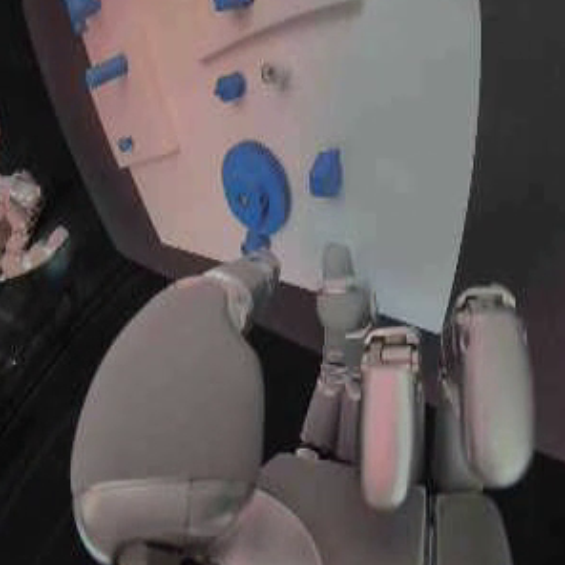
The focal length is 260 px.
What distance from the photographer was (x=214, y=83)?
166mm

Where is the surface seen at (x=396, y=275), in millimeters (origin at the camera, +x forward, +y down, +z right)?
(168, -5, 79)

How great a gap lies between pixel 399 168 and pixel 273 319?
21.8 centimetres

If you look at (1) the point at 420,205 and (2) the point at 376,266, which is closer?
(1) the point at 420,205

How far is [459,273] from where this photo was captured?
0.140 m

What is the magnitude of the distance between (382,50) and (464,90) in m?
0.041

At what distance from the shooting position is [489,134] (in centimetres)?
9.2

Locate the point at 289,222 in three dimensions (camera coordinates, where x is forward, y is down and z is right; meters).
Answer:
(0.203, -0.038, 0.005)

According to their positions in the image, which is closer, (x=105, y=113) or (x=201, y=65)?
(x=201, y=65)

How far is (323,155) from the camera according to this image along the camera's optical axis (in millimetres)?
140

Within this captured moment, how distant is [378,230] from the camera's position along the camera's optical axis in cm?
15.8

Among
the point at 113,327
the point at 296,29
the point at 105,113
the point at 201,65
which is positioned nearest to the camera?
the point at 296,29

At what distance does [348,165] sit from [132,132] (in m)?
0.241

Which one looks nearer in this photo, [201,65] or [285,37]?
[285,37]

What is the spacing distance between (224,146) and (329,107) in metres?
0.097

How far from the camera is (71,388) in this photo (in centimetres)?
74.6

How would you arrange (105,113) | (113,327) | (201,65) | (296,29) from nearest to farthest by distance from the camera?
(296,29) < (201,65) < (105,113) < (113,327)

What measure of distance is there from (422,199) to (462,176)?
0.026m

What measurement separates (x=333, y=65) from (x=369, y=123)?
3.1 centimetres

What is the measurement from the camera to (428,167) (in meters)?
0.119

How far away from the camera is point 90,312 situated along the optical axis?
1.037m

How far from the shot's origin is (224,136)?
19.1cm

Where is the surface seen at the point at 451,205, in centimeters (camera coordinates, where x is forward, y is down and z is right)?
(12.1, -3.6, 9.2)
